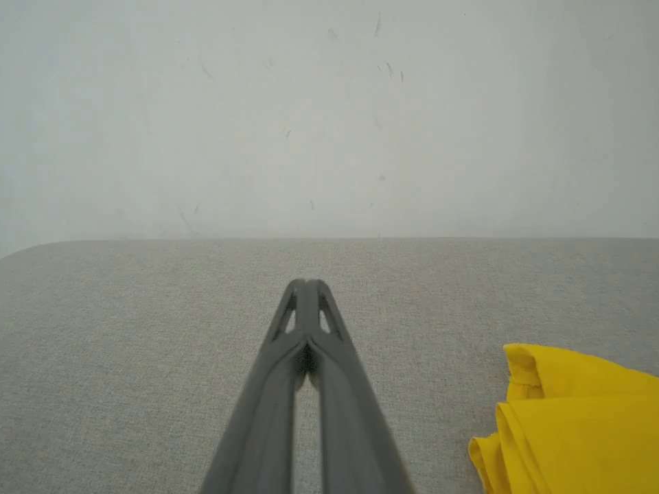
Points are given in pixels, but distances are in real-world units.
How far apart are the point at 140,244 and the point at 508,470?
506 millimetres

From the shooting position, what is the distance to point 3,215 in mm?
752

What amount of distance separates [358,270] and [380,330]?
102mm

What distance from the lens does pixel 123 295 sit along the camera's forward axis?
371 millimetres

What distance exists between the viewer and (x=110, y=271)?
0.424m

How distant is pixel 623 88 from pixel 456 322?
1.488 ft

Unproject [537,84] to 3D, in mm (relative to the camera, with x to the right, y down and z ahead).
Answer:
(295, -231, 488)

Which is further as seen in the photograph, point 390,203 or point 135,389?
point 390,203

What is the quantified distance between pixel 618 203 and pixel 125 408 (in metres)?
0.743

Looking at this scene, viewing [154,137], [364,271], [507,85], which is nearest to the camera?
[364,271]

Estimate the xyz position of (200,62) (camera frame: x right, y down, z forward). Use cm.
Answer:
(-20.0, -28.8, 51.0)

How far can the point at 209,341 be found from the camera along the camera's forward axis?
298 mm

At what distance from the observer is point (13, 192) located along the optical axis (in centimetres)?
70.8

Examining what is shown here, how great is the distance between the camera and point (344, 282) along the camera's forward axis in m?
0.370

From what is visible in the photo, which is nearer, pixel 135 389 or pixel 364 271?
pixel 135 389

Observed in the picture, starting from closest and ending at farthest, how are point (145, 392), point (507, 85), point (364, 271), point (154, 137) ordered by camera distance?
point (145, 392) < point (364, 271) < point (507, 85) < point (154, 137)

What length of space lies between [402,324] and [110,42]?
605mm

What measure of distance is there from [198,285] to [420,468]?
28.4 centimetres

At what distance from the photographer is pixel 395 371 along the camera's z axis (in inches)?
10.32

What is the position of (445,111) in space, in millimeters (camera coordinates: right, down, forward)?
(175, -206, 522)

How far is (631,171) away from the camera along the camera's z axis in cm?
54.7

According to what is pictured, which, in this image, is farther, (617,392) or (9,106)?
(9,106)

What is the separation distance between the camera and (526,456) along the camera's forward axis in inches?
7.09
